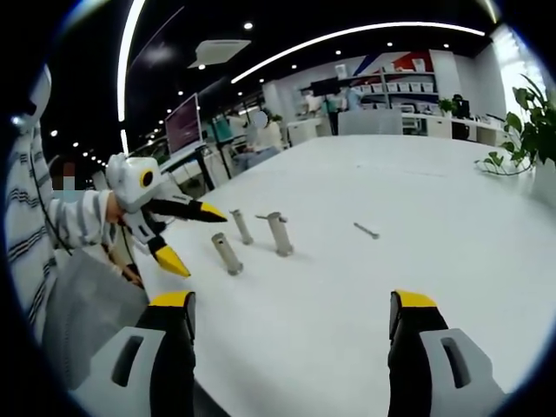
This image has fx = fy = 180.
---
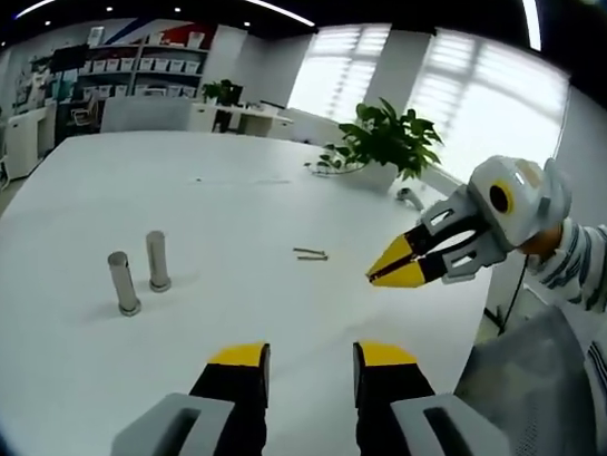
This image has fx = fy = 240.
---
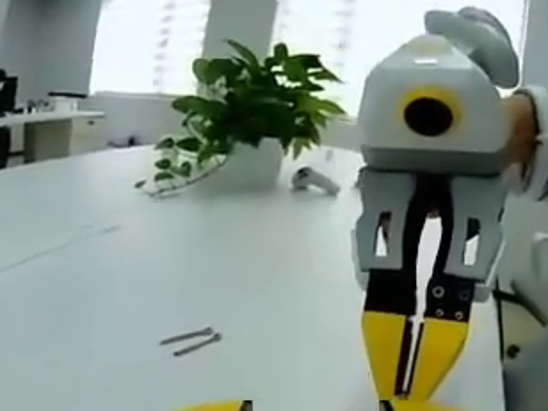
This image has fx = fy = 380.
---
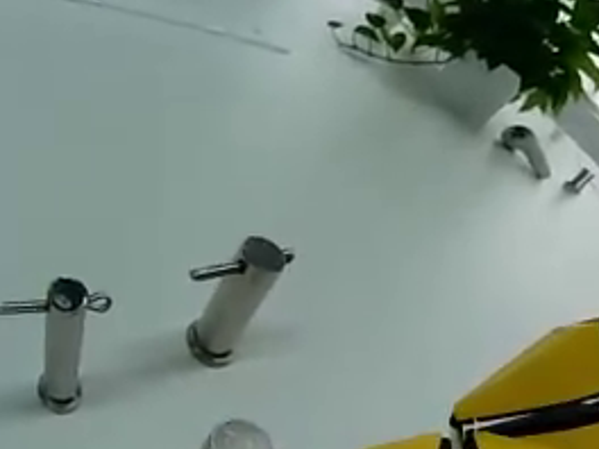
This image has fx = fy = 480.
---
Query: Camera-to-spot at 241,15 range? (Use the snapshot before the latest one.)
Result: About 108.0in from the camera.
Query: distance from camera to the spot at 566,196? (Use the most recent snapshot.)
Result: 34.3in.
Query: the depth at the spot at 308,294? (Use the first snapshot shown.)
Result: Estimated at 7.8in.
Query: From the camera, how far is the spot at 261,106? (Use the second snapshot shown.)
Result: Depth: 141.4in.
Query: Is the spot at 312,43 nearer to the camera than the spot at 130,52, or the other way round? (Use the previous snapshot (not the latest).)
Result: The spot at 312,43 is nearer.
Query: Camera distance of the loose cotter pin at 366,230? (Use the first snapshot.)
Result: Somewhere near 10.5in.
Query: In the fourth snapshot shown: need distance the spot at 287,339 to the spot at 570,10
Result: Best guess: 32.0in.
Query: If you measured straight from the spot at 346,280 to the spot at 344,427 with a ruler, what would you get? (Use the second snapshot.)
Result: I get 8.5in.
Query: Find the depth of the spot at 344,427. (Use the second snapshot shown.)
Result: Roughly 5.8in from the viewpoint.
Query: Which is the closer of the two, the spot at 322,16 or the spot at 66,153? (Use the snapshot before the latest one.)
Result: The closer one is the spot at 322,16.
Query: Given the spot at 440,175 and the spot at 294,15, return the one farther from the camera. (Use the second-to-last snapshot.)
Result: I'd go with the spot at 294,15.
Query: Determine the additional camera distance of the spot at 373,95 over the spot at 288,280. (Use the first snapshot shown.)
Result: 144.4in behind.
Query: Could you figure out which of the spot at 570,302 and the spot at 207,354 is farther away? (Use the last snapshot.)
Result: Farther: the spot at 570,302
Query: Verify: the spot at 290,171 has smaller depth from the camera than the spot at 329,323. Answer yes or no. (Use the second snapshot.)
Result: No
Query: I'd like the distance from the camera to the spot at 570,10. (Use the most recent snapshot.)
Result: About 28.2in from the camera.
